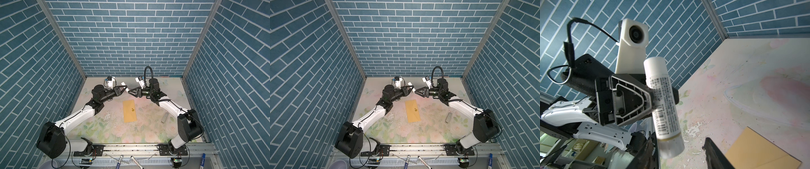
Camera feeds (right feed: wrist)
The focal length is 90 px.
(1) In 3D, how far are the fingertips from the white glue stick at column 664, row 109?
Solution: It measures 3.4 cm.
